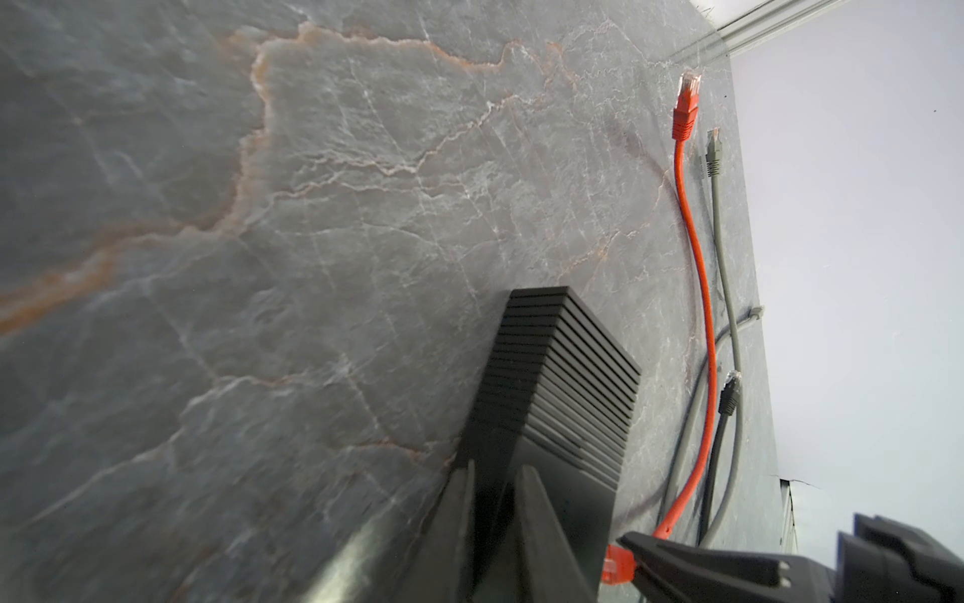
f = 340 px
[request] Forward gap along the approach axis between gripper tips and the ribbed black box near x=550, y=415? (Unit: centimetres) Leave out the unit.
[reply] 1.9
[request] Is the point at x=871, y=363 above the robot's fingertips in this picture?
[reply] yes
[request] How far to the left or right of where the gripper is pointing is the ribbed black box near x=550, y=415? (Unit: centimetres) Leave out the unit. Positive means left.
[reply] -2.1
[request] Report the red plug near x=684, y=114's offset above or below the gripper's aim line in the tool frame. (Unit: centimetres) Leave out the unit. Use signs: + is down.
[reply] -8.7
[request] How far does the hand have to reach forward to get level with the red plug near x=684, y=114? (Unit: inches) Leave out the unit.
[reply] 8.0
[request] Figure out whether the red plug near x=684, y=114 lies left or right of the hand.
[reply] right
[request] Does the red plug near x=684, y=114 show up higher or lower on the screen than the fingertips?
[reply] higher
